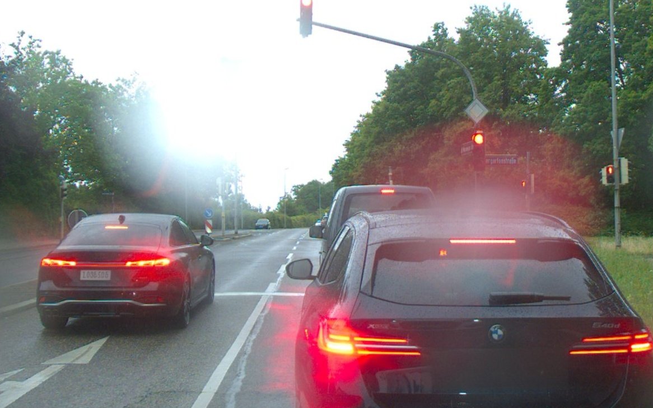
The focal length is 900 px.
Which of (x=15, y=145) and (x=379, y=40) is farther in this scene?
(x=15, y=145)

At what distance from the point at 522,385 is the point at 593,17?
48576 millimetres

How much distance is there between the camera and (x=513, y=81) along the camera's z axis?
2314 inches

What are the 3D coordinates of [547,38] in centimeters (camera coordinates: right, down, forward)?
(1515, -1077, 6141)

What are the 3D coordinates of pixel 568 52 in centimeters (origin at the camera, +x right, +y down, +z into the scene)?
(1404, -836, 5210)

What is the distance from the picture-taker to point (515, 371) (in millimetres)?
4122

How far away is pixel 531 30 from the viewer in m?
59.7

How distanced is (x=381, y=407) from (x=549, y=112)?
5074 cm

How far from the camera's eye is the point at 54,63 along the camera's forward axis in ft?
240

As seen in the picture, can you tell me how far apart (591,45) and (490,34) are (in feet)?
38.8

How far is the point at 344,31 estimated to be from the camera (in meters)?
19.7

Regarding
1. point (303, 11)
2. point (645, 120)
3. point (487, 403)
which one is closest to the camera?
point (487, 403)

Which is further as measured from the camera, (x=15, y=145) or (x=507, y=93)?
(x=507, y=93)

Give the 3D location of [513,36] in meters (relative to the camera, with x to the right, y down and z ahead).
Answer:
(12.58, -10.69, 60.26)

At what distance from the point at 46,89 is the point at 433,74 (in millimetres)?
31733

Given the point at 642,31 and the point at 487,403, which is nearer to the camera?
the point at 487,403

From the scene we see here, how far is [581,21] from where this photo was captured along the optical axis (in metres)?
49.9

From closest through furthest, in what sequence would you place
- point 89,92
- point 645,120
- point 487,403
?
point 487,403 → point 645,120 → point 89,92

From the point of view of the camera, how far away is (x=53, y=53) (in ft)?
242

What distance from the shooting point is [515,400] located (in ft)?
13.4

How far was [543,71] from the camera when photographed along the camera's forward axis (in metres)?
60.1

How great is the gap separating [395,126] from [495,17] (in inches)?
414

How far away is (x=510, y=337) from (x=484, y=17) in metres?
59.1
